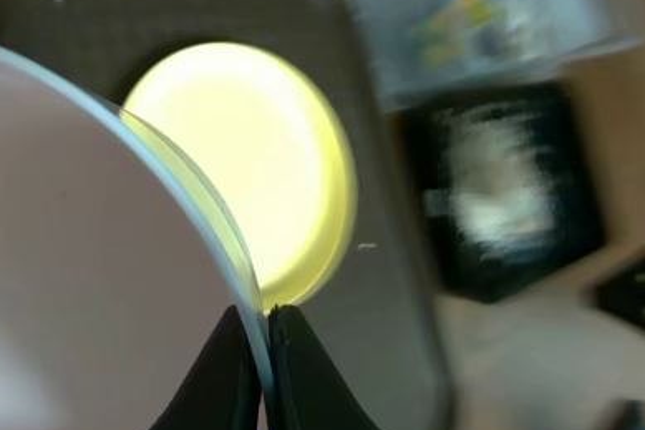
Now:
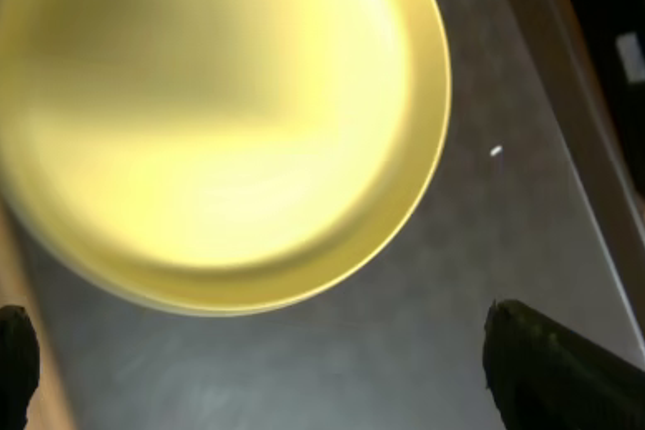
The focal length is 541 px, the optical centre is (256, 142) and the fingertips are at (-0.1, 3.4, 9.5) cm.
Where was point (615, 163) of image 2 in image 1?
[424, 262]
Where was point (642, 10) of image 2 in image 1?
[435, 179]
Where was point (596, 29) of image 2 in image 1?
[418, 184]
